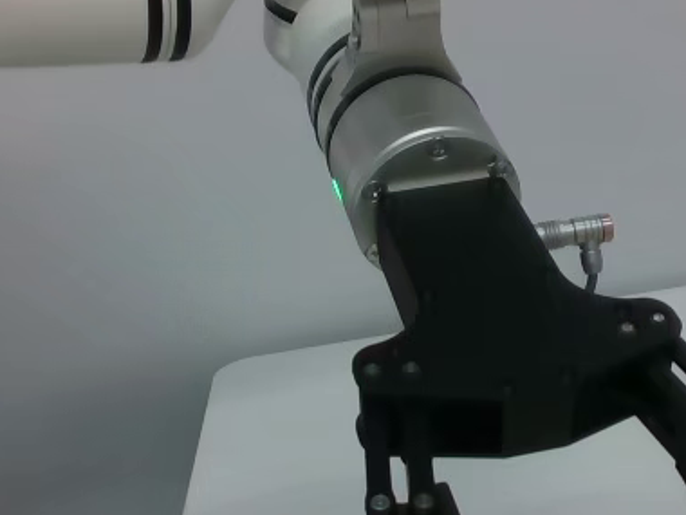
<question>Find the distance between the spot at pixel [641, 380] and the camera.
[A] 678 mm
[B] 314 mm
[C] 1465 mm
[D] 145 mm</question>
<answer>B</answer>
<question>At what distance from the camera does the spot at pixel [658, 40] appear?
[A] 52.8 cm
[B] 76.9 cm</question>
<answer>B</answer>
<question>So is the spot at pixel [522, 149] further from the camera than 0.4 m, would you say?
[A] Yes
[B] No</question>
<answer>A</answer>
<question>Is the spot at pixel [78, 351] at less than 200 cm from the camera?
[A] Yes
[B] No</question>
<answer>A</answer>
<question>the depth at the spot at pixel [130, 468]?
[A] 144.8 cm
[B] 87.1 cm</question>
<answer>B</answer>
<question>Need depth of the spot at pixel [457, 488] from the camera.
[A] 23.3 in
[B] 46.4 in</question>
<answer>A</answer>
